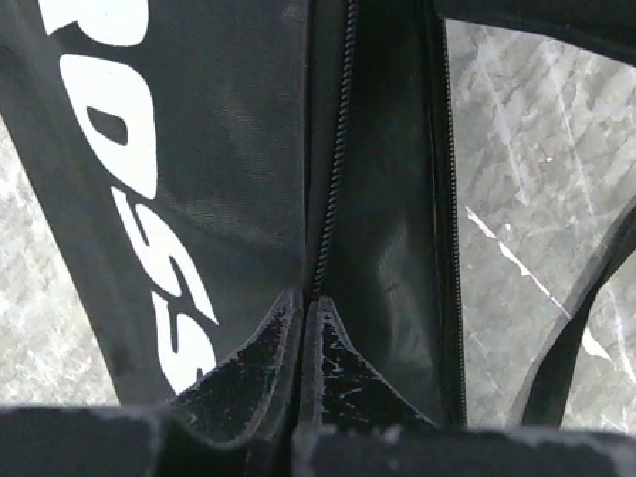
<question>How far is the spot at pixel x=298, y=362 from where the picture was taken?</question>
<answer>10.1 cm</answer>
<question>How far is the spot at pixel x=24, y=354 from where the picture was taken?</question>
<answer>30.7 cm</answer>
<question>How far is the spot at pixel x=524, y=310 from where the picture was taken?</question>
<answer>30.3 cm</answer>
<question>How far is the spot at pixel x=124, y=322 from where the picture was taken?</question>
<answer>28.2 cm</answer>
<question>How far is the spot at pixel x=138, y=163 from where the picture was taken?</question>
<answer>20.1 cm</answer>
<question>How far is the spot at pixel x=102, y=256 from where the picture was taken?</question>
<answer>27.4 cm</answer>
